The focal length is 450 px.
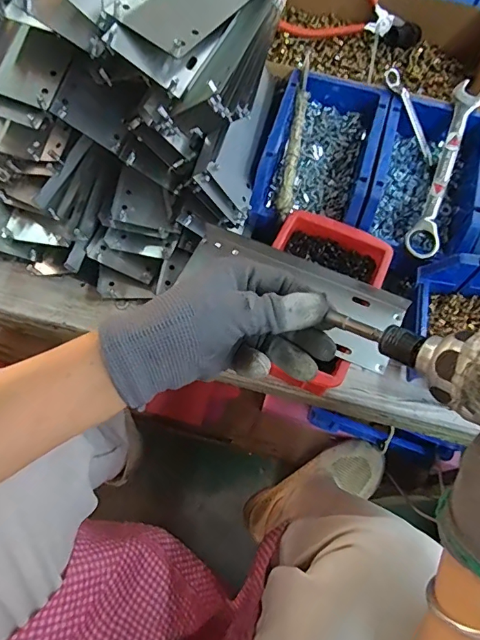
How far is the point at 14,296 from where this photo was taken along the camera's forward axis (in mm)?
416

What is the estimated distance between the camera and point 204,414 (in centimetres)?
75.2

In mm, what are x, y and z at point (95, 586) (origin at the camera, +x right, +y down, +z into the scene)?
(-130, 241, 405)

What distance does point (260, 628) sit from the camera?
1.206ft

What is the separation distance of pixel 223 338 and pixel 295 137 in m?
0.248

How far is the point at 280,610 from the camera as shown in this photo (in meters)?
0.346

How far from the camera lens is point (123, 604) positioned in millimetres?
424

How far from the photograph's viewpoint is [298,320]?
0.285m

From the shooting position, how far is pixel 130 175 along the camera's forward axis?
1.357 ft

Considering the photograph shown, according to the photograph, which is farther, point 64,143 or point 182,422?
point 182,422

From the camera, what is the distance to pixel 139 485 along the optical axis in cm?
104.8

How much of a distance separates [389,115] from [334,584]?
40.4 cm

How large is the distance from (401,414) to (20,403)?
0.972 ft

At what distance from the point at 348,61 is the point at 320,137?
0.152 m

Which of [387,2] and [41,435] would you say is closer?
[41,435]

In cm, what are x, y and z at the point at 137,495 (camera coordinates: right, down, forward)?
(-23.8, 40.6, 104.0)

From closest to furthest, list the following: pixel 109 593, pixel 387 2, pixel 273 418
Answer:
pixel 109 593, pixel 387 2, pixel 273 418

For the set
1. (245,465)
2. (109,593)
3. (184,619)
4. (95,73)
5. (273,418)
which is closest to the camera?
(95,73)

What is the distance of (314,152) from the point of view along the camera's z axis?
47.1 cm

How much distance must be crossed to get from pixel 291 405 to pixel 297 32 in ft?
1.738

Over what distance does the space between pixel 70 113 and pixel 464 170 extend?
1.234ft

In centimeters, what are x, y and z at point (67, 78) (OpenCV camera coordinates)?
(-13.8, -19.3, 36.0)

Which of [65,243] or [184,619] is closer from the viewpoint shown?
[65,243]
